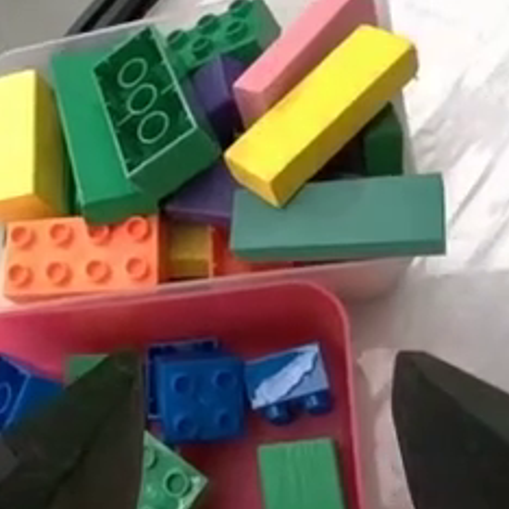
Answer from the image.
> If this photo were mirrored by mistake, on which side of the pink bar at (344, 7) would the yellow bar at (16, 140) appear, right or left?
right
> If the yellow bar at (16, 140) slid steadily rightward across the picture while the block at (309, 125) stayed put, would their side-to-side gap shrink at first?
yes
> If this photo were turned upside down, which would then appear lower in it: the pink bar at (344, 7) or the block at (309, 125)?
the pink bar
